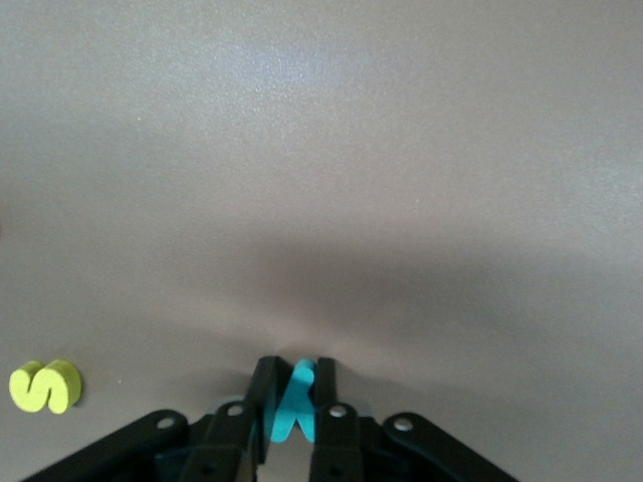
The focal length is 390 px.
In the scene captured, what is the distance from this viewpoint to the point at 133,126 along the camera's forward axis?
145 mm

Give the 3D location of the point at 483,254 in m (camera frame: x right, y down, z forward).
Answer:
(0.060, 0.005, 0.146)

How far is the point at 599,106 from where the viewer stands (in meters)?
0.136

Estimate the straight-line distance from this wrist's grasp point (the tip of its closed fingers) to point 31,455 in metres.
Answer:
0.122

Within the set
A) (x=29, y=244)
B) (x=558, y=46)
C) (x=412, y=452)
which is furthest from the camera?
(x=29, y=244)

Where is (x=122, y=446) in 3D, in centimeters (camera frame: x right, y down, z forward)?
(-5.2, 5.2, 9.9)

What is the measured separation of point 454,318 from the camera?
15.1 cm

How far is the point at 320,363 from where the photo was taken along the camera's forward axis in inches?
6.02

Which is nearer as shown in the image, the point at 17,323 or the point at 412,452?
the point at 412,452

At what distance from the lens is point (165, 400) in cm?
16.2

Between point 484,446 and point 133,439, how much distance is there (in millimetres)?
134

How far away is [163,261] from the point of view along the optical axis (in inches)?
6.01

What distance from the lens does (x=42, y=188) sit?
0.151 metres

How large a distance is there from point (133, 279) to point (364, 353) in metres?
0.097

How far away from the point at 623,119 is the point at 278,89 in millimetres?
123

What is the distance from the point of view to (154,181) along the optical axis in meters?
0.148

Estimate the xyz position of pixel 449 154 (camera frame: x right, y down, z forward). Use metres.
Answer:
(0.046, -0.032, 0.141)

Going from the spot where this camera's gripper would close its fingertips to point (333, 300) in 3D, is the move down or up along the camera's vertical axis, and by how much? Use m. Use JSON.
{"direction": "up", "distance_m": 0.037}

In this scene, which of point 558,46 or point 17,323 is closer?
point 558,46

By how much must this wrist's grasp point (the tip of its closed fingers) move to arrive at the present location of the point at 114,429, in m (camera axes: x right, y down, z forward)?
(-0.079, 0.020, 0.001)

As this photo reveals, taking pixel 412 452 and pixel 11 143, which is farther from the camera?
pixel 11 143

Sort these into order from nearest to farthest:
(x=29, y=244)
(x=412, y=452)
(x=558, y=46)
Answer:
(x=412, y=452) → (x=558, y=46) → (x=29, y=244)

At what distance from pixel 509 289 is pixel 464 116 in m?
0.067

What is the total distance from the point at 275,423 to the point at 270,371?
20mm

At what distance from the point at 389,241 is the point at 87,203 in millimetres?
118

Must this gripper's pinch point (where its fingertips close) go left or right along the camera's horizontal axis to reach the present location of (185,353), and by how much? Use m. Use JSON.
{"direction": "left", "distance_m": 0.046}

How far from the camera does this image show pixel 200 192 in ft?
0.485
